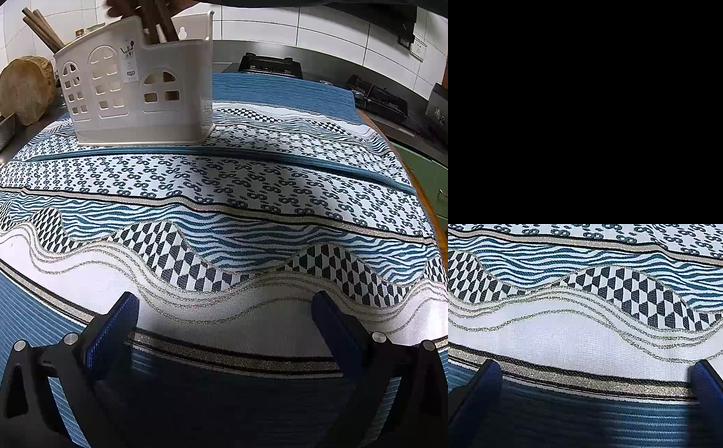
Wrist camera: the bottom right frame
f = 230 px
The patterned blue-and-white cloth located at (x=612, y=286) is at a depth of 14 centimetres.
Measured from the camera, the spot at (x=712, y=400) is 9 centimetres away.
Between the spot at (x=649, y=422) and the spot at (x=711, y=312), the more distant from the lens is the spot at (x=711, y=312).
